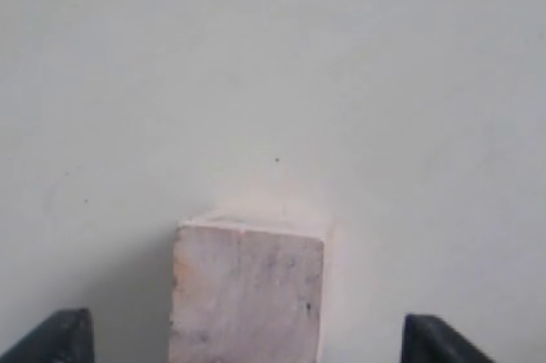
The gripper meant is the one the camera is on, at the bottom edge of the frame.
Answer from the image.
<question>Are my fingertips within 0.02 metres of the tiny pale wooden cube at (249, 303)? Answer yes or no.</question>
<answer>No</answer>
